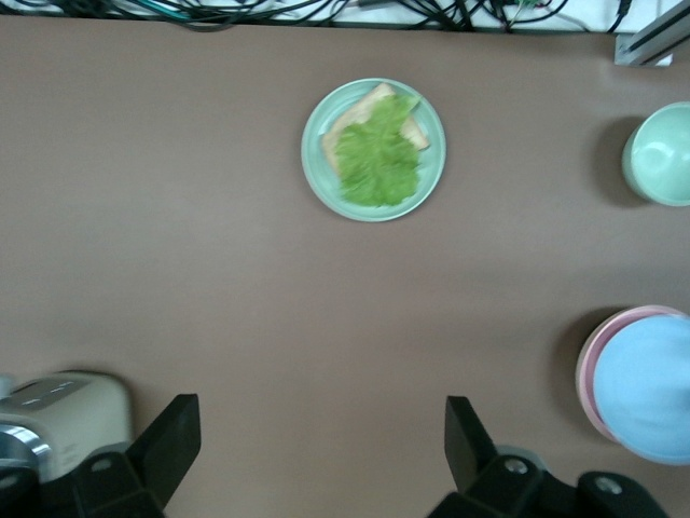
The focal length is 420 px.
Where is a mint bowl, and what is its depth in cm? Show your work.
Position in the image: (660, 153)
Endpoints: (655, 111), (655, 202)
Size in the image = 202 - 111 = 91 px
Actual size ≈ 12.3 cm
Depth = focal length * actual size / size in the image = 420 * 12.3 / 91 = 56.8 cm
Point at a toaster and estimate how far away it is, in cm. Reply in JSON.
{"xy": [59, 416], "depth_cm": 49.4}
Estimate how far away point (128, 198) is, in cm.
61.4
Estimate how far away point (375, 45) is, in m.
0.61
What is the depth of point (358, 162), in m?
0.58
